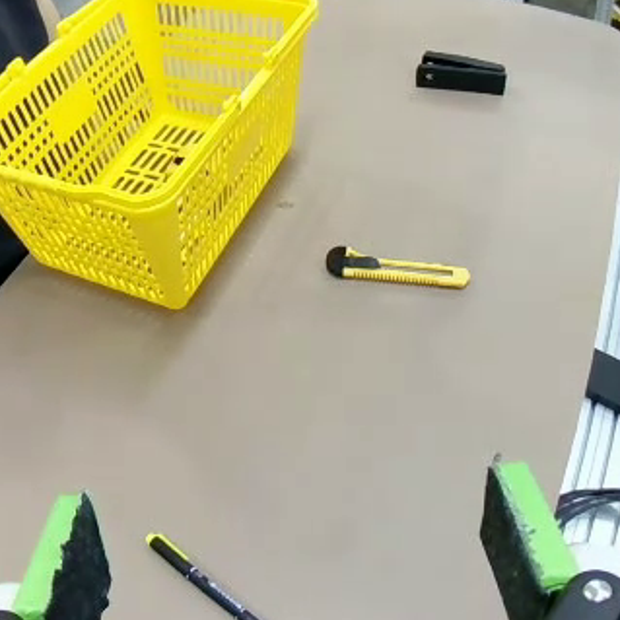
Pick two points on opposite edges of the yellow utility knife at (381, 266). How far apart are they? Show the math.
Physical span ≈ 14.5 cm
Edges: (326, 260), (469, 278)
Apparent span = √((469 − 326)² + (278 − 260)²) = 144 px
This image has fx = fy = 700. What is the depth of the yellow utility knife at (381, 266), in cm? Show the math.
Distance = focal length × physical span ÷ apparent span = 700 × 14.5 ÷ 144 = 70.5 cm
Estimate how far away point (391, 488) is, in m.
0.55
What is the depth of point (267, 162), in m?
0.76
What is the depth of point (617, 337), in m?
0.78
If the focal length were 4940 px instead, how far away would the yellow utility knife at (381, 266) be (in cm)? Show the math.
Distance = focal length × physical span ÷ apparent span = 4940 × 14.5 ÷ 144 = 497.4 cm
